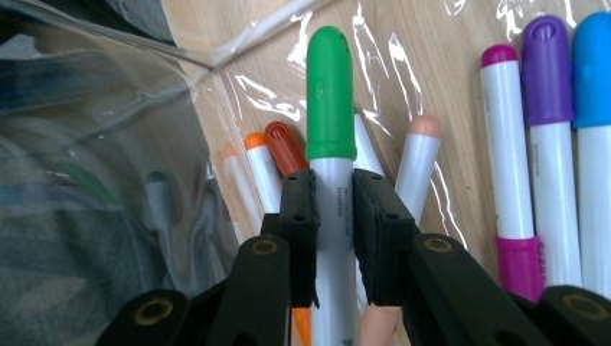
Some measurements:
Looking at this photo, what's the depth of the green cap at (330, 92)? No need to be exact. Reply in plain English.
Answer:
I'd estimate 11 cm.
Report the point-to-point distance between the green cap at (330, 92) and the point at (140, 196). No need to be exact. Reply in plain English.
Answer:
Just about 18 cm.
I need to know if the point at (335, 291) is closer than 4 cm to the camera.
Answer:
Nope.
